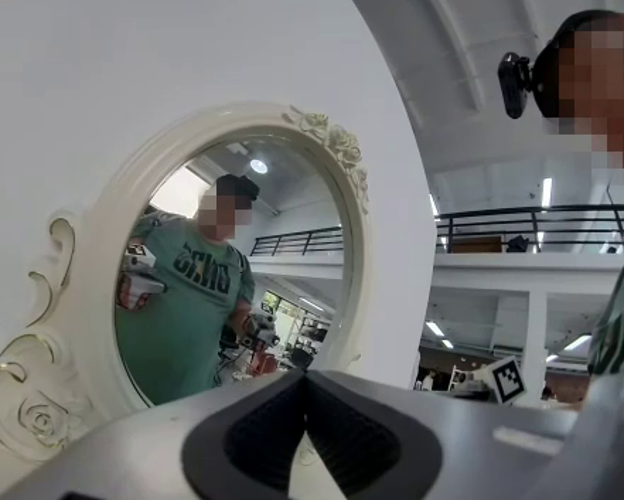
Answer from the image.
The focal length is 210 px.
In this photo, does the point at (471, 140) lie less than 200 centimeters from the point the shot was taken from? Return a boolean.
false
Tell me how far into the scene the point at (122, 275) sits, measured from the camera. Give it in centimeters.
Roughly 19.3 centimeters from the viewpoint.
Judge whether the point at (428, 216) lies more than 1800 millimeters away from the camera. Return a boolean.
false
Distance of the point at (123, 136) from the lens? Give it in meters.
Around 0.199 meters.
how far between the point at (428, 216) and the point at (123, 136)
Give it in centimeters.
137.1 centimeters or so.
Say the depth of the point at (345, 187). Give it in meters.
0.508 meters, roughly.
